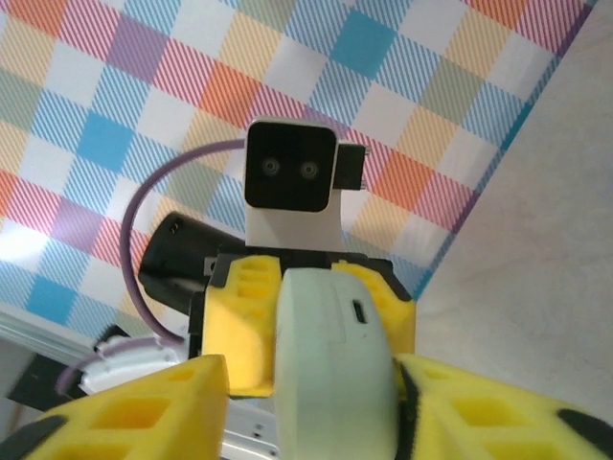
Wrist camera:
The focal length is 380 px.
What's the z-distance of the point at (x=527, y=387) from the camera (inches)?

15.1 in.

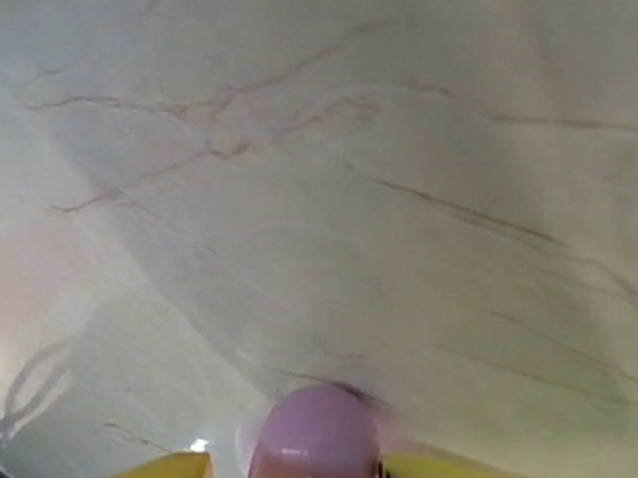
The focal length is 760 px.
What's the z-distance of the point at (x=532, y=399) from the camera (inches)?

3.0 in.

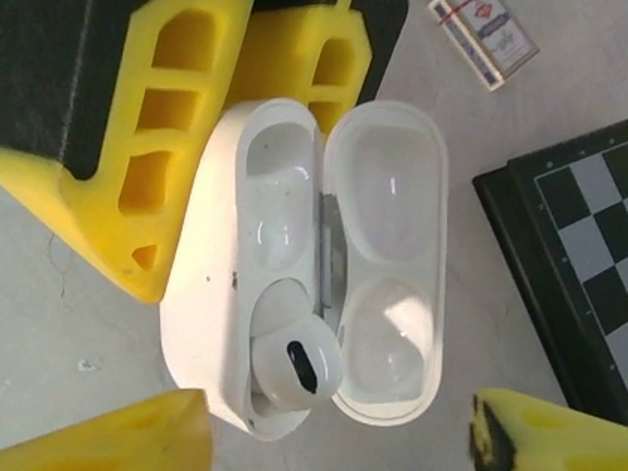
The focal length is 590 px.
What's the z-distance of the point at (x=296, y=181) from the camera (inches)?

4.2 in.

